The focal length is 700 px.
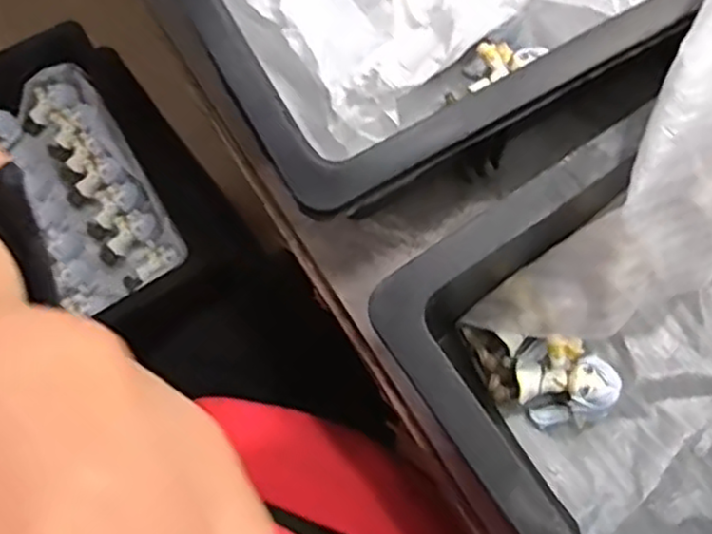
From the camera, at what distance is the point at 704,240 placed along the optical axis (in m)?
0.300

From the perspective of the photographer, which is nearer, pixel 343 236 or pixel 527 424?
pixel 527 424

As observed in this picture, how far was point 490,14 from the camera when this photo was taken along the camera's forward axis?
31.8 cm

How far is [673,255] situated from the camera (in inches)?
11.60

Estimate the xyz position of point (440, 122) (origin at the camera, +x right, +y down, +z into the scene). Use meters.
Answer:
(0.036, -0.059, 0.286)

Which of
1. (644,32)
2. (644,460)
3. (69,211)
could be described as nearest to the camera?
(644,32)

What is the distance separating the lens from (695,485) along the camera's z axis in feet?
1.039

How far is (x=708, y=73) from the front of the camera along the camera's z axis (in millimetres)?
259

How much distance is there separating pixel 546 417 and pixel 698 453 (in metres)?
0.076

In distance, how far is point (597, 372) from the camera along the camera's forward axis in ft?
1.044

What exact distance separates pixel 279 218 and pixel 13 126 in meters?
0.524

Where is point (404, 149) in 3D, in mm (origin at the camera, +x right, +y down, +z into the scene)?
(21, -48, 287)

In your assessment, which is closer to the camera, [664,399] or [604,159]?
[604,159]

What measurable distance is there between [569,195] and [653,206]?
0.034 meters

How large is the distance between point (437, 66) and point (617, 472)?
0.693 ft

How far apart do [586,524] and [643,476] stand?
3.6 cm

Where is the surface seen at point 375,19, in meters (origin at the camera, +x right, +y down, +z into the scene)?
(0.013, -0.129, 0.370)

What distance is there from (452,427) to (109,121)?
0.611 metres

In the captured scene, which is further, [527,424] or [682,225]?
[527,424]

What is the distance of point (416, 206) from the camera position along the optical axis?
1.213ft

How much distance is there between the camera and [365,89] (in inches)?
12.83

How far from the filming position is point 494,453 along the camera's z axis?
25.7cm

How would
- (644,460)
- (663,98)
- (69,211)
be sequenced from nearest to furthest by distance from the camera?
1. (663,98)
2. (644,460)
3. (69,211)
